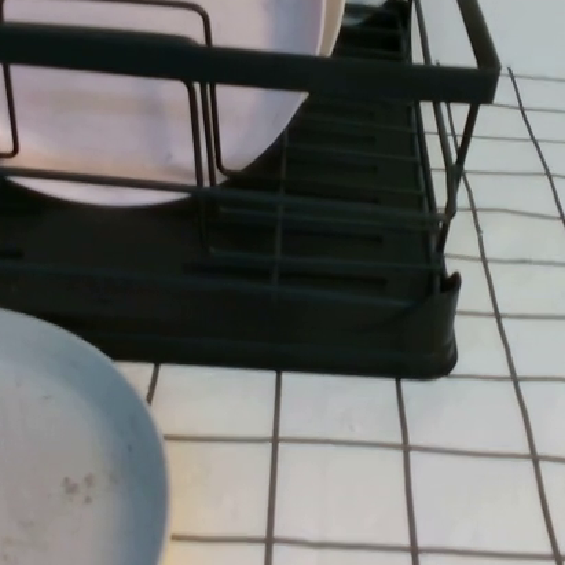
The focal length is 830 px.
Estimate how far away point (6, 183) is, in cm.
40.9
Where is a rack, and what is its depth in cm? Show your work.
Pixel: (307, 294)
Opposite edges: (197, 6), (197, 362)
Size in pixels = 362 − 6 = 356 px
Physical size ≈ 16.1 cm
Depth = focal length × physical size ÷ size in pixels = 830 × 16.1 ÷ 356 = 37.5 cm
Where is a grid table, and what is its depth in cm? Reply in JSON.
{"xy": [557, 294], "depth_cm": 42.1}
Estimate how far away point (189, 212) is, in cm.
40.8
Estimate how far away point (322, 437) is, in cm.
33.6
